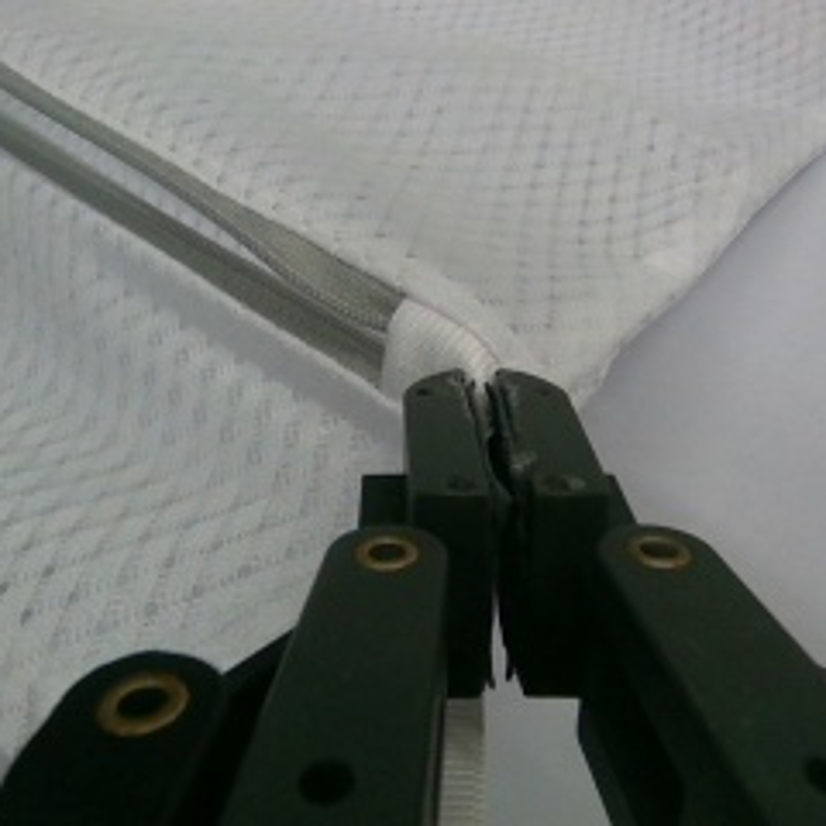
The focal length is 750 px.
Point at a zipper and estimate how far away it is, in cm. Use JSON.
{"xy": [321, 301], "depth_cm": 14.3}
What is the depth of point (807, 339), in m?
0.17
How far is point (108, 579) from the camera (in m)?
0.12
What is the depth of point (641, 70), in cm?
22.6
